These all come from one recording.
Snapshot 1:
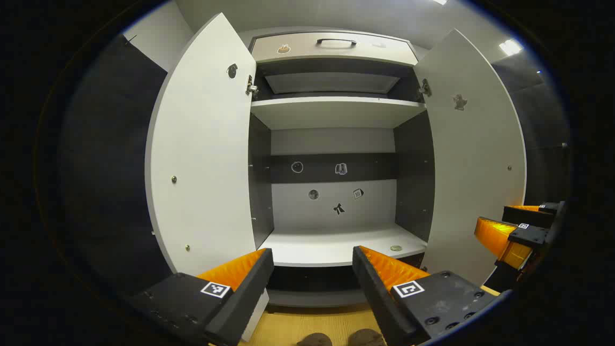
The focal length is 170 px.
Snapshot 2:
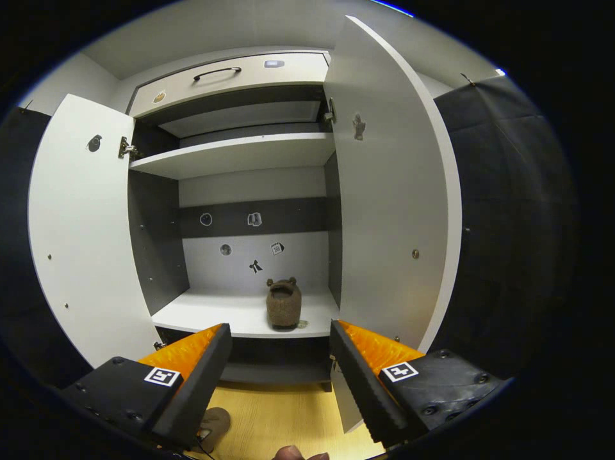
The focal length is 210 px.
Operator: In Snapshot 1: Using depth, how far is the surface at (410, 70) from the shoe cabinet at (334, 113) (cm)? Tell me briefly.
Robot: Around 31 cm.
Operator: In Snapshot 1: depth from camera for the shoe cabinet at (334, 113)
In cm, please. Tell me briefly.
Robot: 48 cm.
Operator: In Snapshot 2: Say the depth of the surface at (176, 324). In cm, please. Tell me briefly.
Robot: Somewhere near 38 cm.
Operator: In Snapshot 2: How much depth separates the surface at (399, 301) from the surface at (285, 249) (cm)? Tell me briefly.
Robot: by 50 cm
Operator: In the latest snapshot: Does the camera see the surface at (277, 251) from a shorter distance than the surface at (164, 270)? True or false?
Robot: False.
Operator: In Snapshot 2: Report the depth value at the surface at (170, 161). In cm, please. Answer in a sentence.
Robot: Its depth is about 38 cm.
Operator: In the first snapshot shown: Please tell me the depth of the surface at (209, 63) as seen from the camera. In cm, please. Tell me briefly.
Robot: 19 cm or so.
